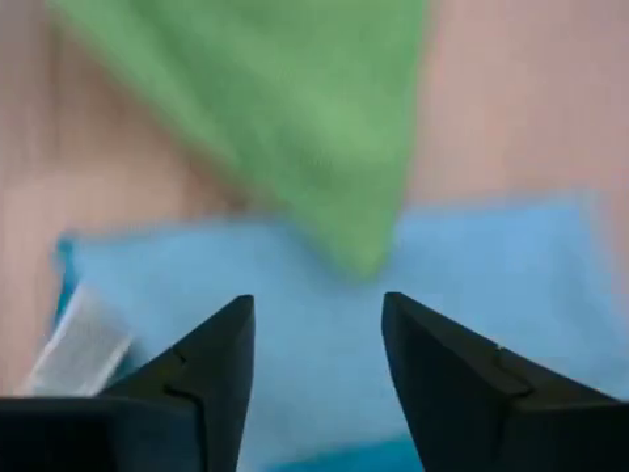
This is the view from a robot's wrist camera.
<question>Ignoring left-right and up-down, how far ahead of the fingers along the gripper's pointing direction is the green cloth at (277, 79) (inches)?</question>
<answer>3.2</answer>
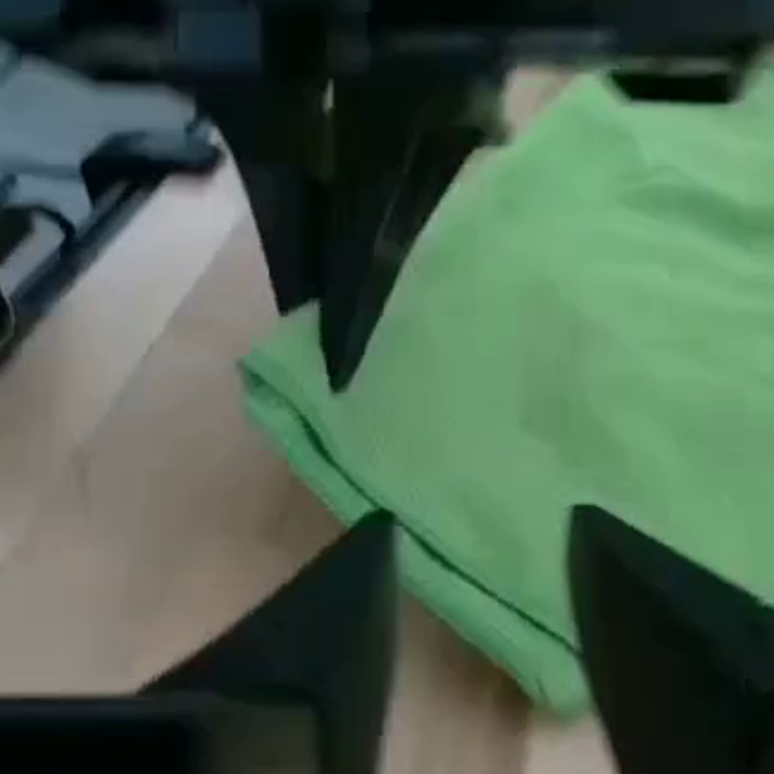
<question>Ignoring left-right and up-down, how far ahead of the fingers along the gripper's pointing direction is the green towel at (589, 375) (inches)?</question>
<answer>5.6</answer>
